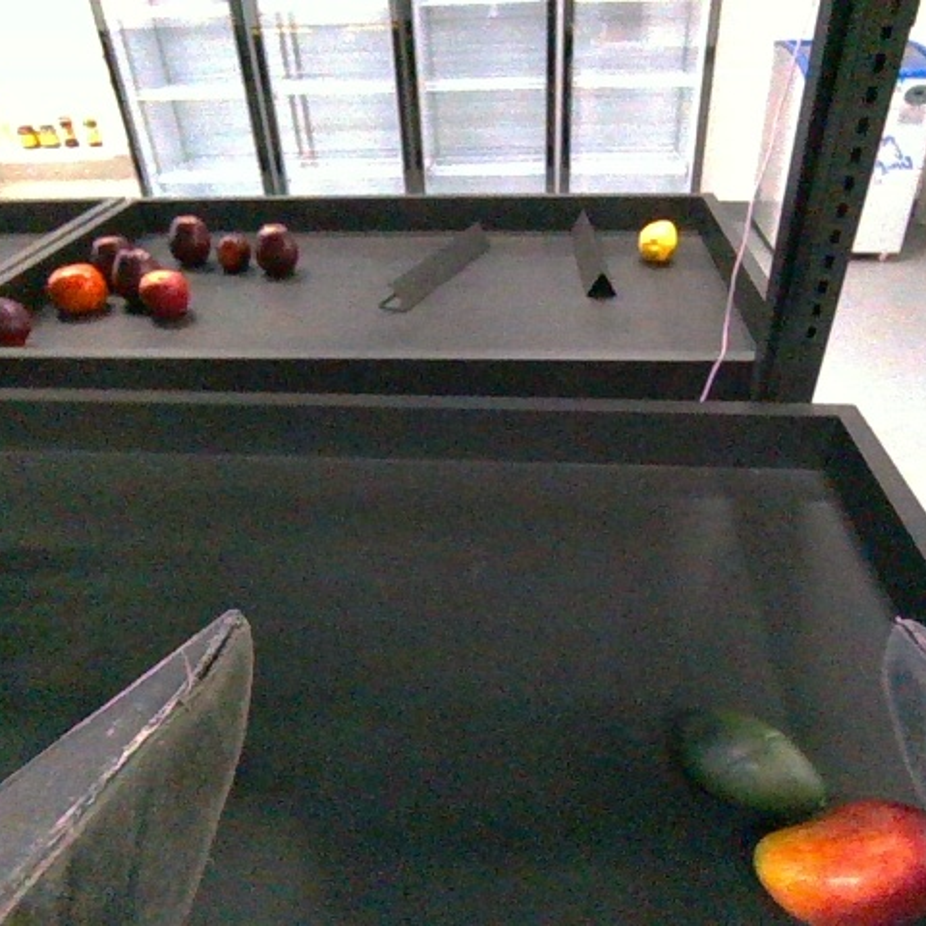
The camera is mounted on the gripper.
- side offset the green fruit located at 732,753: 138 mm right.
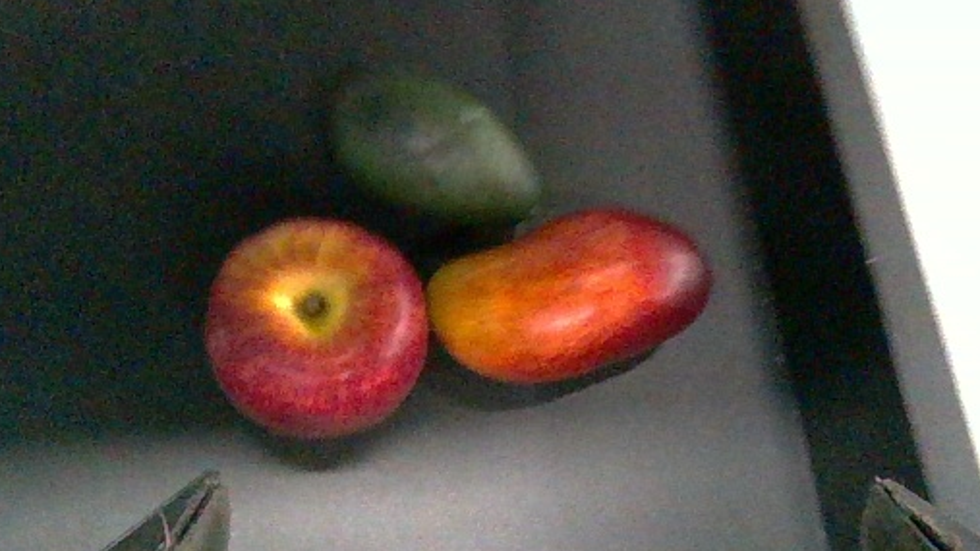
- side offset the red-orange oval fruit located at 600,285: 38 mm right.
